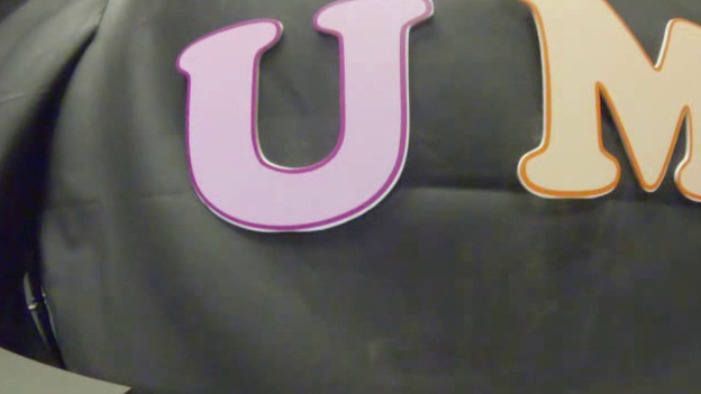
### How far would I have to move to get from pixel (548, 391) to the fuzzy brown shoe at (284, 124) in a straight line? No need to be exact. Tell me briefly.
I'd need a view that shows the fuzzy brown shoe, and this one doesn't.

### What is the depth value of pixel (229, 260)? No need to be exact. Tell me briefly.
In camera coordinates, pixel (229, 260) has a depth of 16 inches.

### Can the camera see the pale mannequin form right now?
no

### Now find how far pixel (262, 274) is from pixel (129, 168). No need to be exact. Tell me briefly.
Measured in 3D, the distance from pixel (129, 168) to pixel (262, 274) is 10 inches.

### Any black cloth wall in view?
yes

